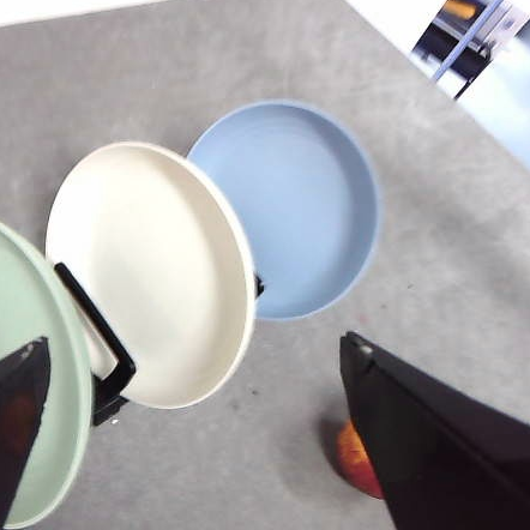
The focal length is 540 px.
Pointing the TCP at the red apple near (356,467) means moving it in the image down.
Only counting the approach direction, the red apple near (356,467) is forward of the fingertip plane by 0.25 m.
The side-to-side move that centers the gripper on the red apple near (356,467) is 0.13 m to the right.
